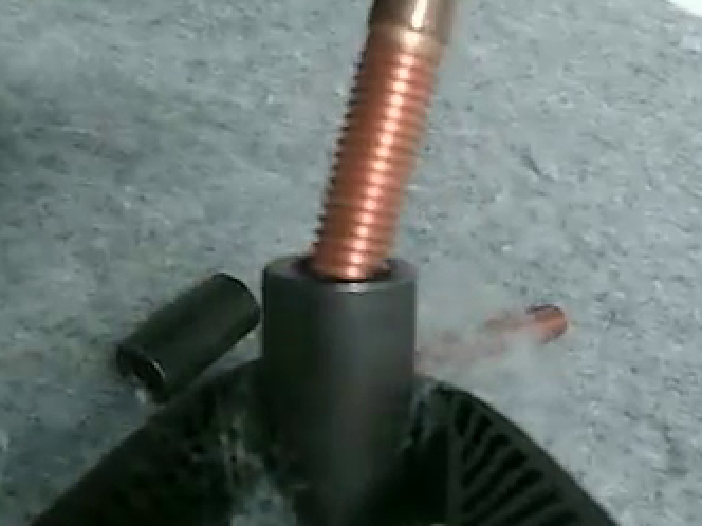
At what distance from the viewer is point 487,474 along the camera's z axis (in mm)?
107

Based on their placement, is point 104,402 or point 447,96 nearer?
point 104,402

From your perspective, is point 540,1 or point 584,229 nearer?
point 584,229

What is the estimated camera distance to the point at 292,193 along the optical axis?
297mm

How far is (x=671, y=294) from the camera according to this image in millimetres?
302

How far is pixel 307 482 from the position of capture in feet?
0.370

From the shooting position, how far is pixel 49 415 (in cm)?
22.8

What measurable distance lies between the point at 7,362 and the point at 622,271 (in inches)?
7.29

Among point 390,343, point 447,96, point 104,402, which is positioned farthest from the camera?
point 447,96

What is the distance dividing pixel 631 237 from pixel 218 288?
0.483 feet

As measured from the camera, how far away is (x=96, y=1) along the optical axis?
348mm

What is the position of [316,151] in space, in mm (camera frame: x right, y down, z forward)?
(-12, -37, 313)

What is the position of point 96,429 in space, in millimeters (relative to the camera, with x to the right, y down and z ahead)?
(-59, 39, 227)

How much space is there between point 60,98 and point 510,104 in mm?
162

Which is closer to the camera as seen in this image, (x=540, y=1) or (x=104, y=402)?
(x=104, y=402)

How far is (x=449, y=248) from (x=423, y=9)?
192mm

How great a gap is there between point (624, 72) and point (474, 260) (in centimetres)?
15.1

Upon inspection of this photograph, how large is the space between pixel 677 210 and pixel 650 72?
9.1 centimetres

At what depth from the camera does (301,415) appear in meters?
0.112

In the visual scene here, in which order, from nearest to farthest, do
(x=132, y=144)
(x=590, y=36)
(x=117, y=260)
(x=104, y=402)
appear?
1. (x=104, y=402)
2. (x=117, y=260)
3. (x=132, y=144)
4. (x=590, y=36)

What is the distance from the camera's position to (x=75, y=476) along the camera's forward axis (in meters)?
0.219

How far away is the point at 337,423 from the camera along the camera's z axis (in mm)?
111

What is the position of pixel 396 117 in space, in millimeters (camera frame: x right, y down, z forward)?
(5, -16, 106)
